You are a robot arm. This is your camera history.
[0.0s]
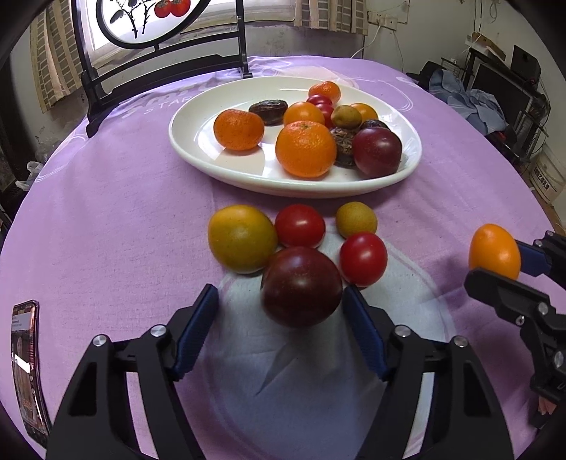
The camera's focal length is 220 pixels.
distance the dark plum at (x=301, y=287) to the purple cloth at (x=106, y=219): 180 millimetres.
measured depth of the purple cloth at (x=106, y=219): 151 millimetres.
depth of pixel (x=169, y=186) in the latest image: 170 millimetres.
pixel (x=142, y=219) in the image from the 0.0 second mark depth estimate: 150 millimetres.
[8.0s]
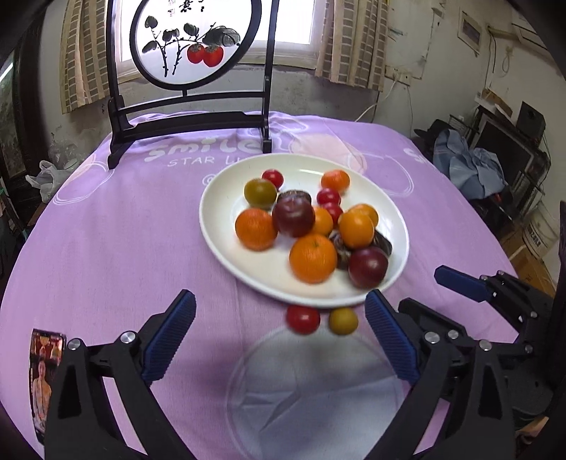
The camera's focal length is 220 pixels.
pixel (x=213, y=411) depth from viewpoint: 122 millimetres.
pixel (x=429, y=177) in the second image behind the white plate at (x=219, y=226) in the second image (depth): 163 millimetres.
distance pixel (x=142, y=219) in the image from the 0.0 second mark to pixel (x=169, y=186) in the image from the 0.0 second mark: 39 millimetres.
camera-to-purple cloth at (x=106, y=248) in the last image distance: 210 millimetres.
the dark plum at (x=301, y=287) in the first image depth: 89 millimetres.
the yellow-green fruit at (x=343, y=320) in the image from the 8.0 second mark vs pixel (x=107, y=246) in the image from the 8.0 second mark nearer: The yellow-green fruit at (x=343, y=320) in the image from the 8.0 second mark.
